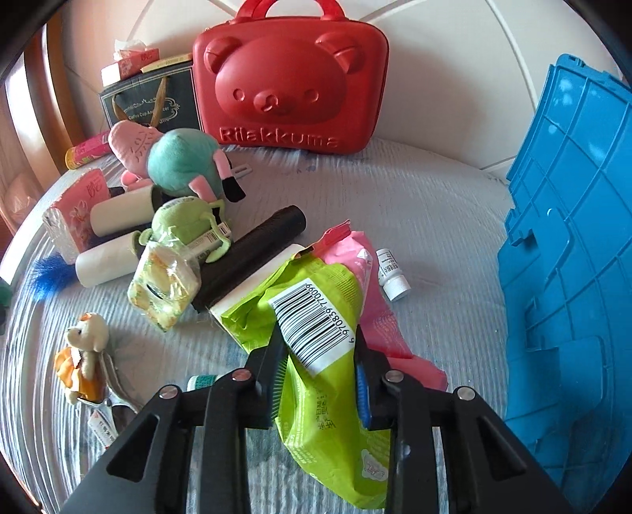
range to the spot at (499,386): 191 millimeters
direct distance the spot at (499,386)–the spot at (365,444): 216 millimeters
the spot at (504,141) camera depth: 378 millimeters
proximity winner the spot at (472,274) vs the spot at (365,444): the spot at (365,444)
range the spot at (281,220) to the spot at (504,141): 546 millimeters
the spot at (185,113) depth estimate: 351 millimeters
